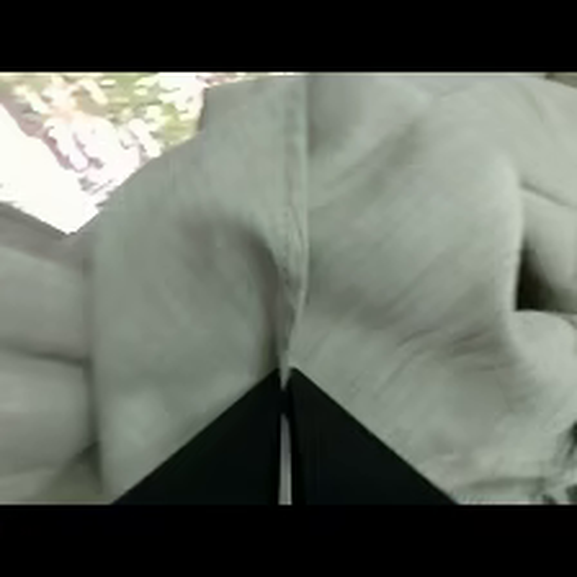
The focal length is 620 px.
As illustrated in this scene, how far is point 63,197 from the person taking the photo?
17.2 cm

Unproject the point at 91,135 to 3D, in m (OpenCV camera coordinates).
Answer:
(-0.048, -0.045, 0.170)

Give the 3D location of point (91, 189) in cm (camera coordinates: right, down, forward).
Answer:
(-4.9, -3.0, 17.2)

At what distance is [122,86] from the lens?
0.551 ft

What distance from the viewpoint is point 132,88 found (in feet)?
0.553

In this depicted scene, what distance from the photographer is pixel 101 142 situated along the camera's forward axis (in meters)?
0.170

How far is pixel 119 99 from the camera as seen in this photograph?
169mm

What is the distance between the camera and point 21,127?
167 mm

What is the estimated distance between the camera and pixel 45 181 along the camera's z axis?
170 mm

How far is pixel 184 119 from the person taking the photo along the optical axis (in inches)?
6.74

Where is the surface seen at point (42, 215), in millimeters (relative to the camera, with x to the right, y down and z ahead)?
(-63, -23, 172)

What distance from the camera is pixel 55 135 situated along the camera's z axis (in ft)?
0.553
